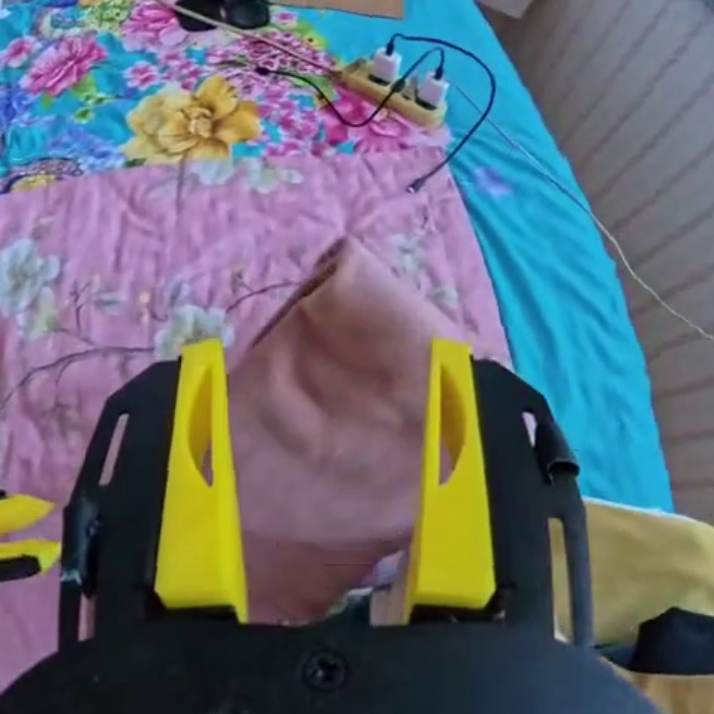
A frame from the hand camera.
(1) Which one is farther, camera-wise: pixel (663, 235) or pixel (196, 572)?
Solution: Pixel (663, 235).
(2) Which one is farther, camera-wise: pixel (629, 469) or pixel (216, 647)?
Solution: Pixel (629, 469).
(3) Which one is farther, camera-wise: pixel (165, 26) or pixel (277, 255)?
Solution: Pixel (165, 26).
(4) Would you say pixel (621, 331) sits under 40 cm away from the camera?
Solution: Nope.
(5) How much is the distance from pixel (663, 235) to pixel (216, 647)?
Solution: 118.0 cm.
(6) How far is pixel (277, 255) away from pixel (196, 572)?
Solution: 49.1 cm.
